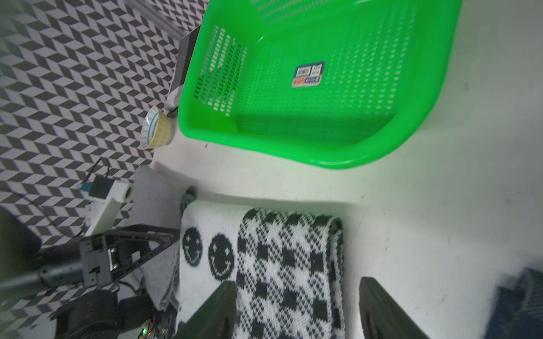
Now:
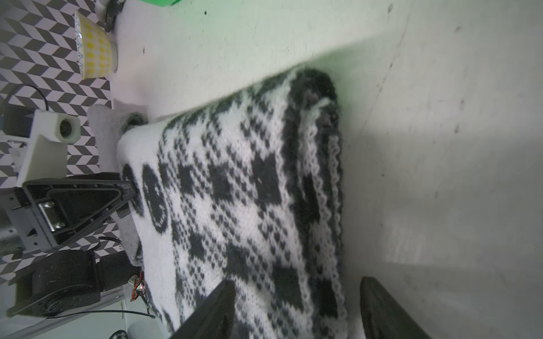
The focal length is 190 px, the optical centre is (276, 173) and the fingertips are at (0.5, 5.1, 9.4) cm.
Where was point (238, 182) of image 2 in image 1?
[300, 259]
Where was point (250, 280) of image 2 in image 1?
[297, 309]
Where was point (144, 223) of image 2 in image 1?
[195, 272]
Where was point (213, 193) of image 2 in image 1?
[282, 261]
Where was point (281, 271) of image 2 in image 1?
[318, 302]
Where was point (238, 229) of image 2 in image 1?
[294, 281]
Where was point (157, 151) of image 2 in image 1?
[238, 230]
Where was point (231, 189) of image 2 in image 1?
[295, 261]
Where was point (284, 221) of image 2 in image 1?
[323, 279]
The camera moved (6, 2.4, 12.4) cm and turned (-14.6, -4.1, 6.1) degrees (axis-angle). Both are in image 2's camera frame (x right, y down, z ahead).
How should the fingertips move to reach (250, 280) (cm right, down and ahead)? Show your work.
In image 1: (297, 309)
Lens distortion: small
Without the rotation = (297, 309) rotated by (14.6, 4.1, -6.1) degrees = (318, 244)
Shift in x = 318 - 250 = 68 px
Pixels from centre = 318 - 276 = 42 px
Depth = (focal length * move right - pixels from centre * move ahead) / shift = (190 * 6 - 42 * 12.4) / 68 = (1140 - 520.8) / 68 = 619.2 / 68 = 9.1 cm
Right of the camera ~ -1.2 cm
Down from the camera ~ 4.8 cm
Offset = (right, down, depth) - fingertips = (-1.2, 4.8, 9.1) - (0.5, 5.1, 9.4) = (-1.7, -0.3, -0.3) cm
If I closed now, would that point be between the fingertips? yes
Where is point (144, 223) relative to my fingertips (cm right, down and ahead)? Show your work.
In image 1: (195, 272)
Lens distortion: small
Without the rotation = (195, 272) rotated by (14.6, 4.1, -6.1) degrees = (225, 221)
Shift in x = 225 - 144 = 81 px
Pixels from centre = 225 - 276 = -51 px
Depth = (focal length * move right - pixels from centre * move ahead) / shift = (190 * 6 - (-51) * 12.4) / 81 = (1140 - (-632.4)) / 81 = 1772.4 / 81 = 21.9 cm
Right of the camera ~ -15.2 cm
Down from the camera ~ 5.4 cm
Offset = (right, down, depth) - fingertips = (-15.2, 5.4, 21.9) - (0.5, 5.1, 9.4) = (-15.7, 0.3, 12.5) cm
If I closed now, would that point be between the fingertips? no
